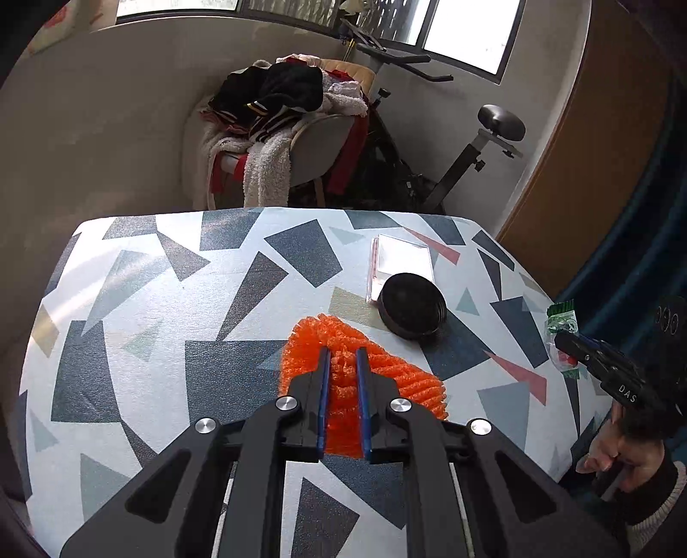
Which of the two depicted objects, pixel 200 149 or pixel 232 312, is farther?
pixel 200 149

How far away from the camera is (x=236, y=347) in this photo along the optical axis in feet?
0.85

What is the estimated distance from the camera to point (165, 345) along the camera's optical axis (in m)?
0.23

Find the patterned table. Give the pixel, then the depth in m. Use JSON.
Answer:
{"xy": [171, 300], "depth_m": 0.274}

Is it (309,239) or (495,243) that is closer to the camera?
(309,239)

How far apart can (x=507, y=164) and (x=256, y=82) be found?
1076 mm

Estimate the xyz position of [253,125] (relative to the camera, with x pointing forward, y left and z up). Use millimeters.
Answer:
(712, 288, 520)

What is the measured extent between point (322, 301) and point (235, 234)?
181mm

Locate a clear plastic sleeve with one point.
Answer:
[401, 262]

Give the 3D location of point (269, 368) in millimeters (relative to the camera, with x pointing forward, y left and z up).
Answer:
(252, 73, -84)

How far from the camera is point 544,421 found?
253 millimetres

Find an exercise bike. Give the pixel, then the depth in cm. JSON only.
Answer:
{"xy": [472, 150], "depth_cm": 85.1}

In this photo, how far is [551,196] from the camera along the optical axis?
52.8 centimetres

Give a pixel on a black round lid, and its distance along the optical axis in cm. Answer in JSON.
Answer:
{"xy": [412, 311], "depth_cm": 32.7}

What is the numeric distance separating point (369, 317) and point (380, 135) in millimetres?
1004

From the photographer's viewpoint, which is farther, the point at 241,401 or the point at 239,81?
the point at 239,81

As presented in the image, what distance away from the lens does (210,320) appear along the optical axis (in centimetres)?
27.2

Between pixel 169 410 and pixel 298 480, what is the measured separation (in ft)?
0.44

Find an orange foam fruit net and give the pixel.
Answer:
(399, 377)

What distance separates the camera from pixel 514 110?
0.81m

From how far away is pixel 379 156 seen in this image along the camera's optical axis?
1.12 meters

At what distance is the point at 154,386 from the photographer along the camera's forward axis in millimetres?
201
